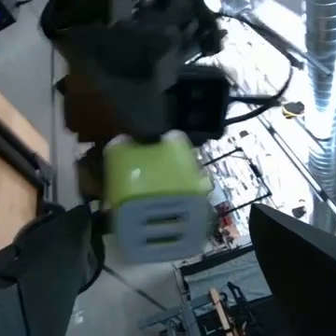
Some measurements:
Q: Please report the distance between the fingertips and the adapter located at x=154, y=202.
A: Approximately 1.7 cm.
